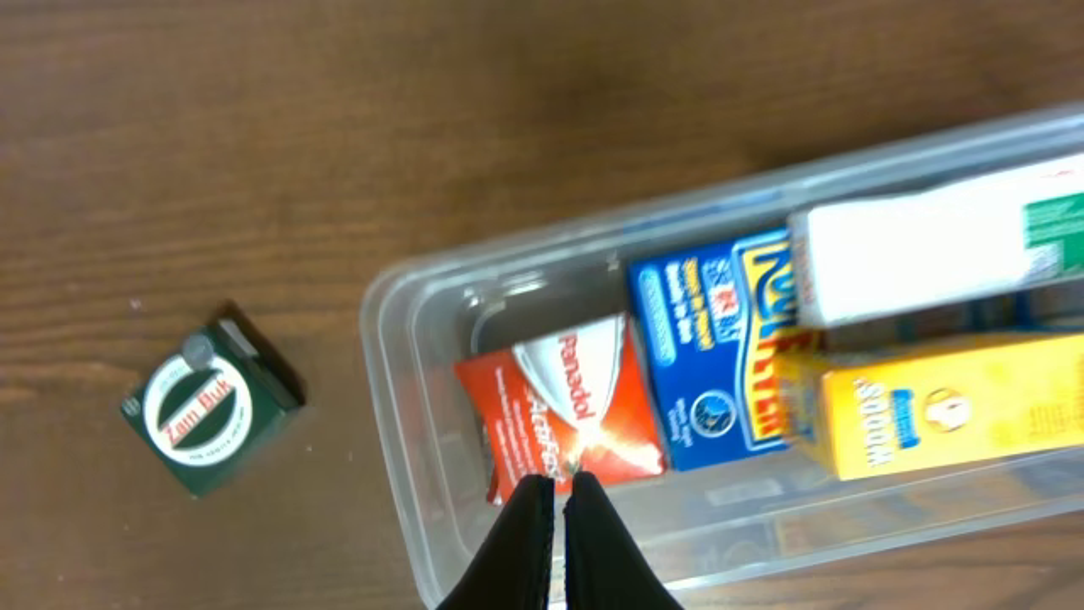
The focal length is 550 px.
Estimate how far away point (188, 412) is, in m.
0.274
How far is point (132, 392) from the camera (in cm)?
30.1
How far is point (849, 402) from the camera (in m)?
0.200
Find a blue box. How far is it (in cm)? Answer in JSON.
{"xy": [713, 290], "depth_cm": 25.3}
